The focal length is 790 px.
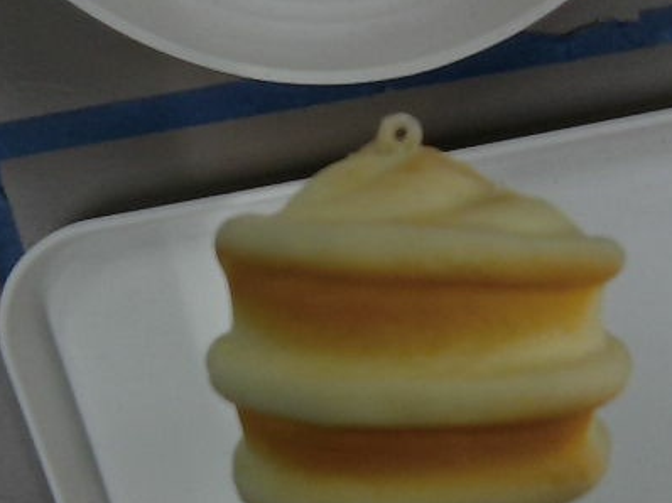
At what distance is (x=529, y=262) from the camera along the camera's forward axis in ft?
0.324

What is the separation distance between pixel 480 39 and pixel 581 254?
0.317 ft

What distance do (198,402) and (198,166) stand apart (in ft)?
0.242

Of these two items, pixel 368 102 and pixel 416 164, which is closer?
pixel 416 164

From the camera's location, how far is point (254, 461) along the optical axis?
0.372 feet

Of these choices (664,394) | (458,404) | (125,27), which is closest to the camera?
(458,404)

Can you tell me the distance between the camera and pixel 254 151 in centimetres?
22.4

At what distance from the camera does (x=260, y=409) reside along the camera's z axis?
10.7 cm

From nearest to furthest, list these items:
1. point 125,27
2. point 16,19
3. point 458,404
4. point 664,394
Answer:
point 458,404
point 125,27
point 16,19
point 664,394

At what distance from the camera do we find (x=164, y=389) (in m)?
0.242

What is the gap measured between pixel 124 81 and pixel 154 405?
98 mm

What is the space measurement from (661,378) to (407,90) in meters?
0.121

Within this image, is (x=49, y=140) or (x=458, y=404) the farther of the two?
(x=49, y=140)

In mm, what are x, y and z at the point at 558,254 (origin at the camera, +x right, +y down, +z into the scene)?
(28, 0, 100)

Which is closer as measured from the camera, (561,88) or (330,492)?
(330,492)

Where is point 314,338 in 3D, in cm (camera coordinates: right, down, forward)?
(-0.3, 1.1, 10.3)

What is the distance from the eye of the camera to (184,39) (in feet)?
0.630

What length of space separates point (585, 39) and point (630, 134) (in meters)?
0.030

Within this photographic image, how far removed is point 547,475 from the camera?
0.104 meters

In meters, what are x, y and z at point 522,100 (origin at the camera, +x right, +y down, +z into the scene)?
(0.052, -0.042, 0.222)

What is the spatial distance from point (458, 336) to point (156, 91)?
0.147 metres

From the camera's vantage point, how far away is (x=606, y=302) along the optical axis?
0.238 meters

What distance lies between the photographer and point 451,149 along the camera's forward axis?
225 millimetres
